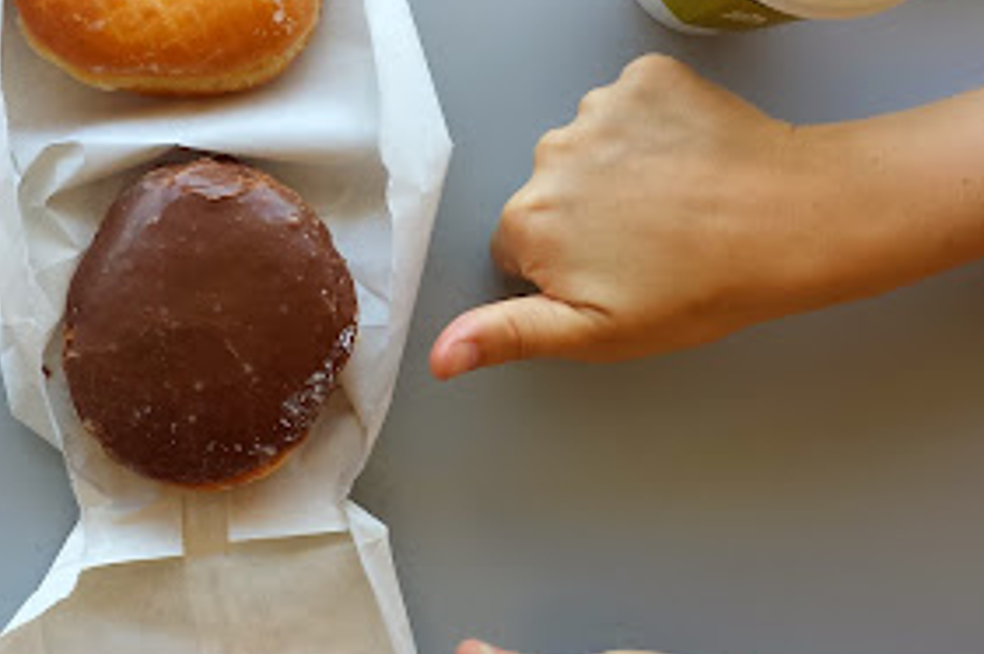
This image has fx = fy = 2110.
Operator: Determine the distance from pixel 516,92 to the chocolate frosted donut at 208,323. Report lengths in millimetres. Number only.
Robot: 132
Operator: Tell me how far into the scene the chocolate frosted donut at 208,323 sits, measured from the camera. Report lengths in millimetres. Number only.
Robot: 644
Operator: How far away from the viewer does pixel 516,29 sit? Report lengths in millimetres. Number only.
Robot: 689
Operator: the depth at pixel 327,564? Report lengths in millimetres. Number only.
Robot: 667
